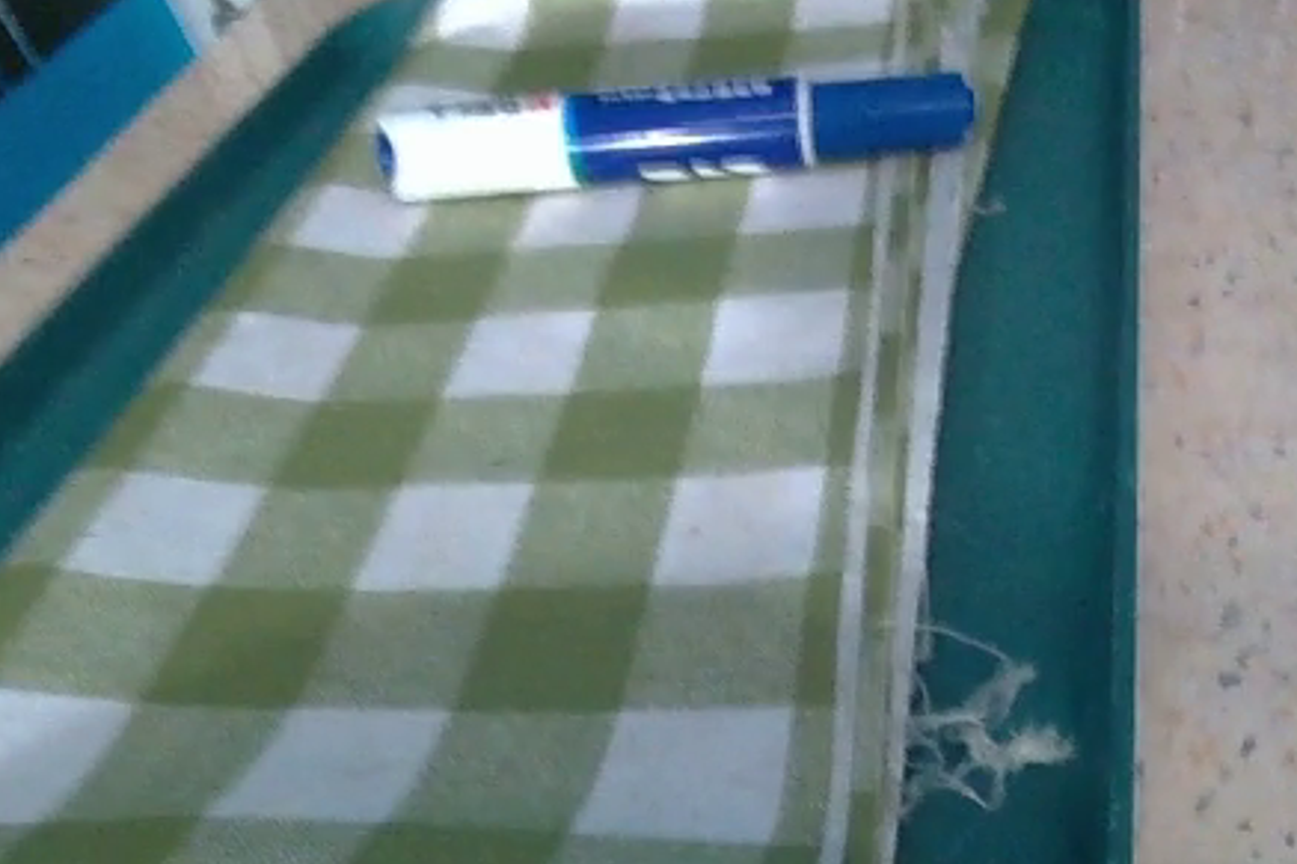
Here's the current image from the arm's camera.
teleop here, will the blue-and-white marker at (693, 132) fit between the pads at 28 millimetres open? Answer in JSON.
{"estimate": true}
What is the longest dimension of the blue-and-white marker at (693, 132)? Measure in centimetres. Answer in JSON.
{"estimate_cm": 12.9}
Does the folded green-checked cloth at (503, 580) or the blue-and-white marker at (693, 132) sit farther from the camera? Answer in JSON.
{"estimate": "blue-and-white marker"}
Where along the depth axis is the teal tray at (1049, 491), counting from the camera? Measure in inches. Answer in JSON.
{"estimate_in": 7.3}
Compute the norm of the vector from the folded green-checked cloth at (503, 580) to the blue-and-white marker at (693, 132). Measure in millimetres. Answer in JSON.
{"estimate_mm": 118}
